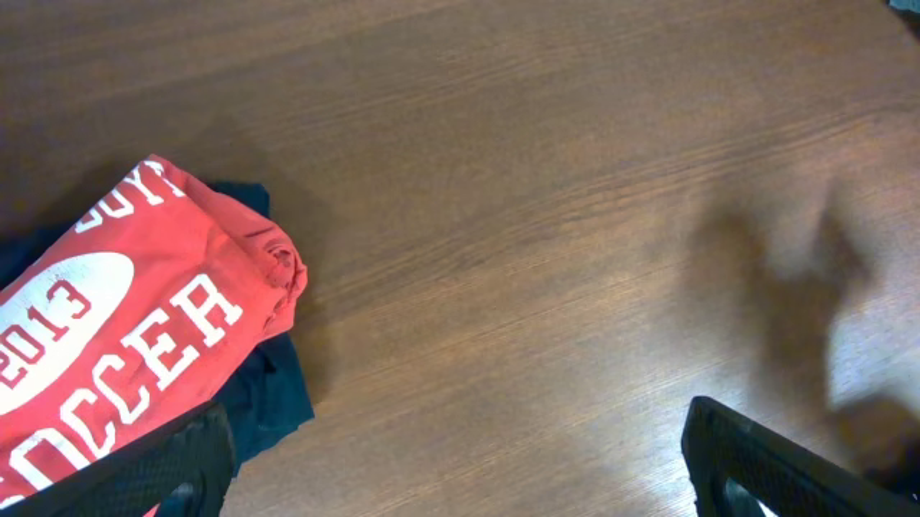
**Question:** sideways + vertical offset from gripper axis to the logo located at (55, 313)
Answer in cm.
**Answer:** Left: 28.8 centimetres; down: 10.7 centimetres.

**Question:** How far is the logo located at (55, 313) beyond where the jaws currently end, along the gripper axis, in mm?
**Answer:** ~205 millimetres.

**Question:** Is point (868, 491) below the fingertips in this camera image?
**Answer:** Yes.

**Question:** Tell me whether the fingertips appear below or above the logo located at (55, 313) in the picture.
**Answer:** Below.

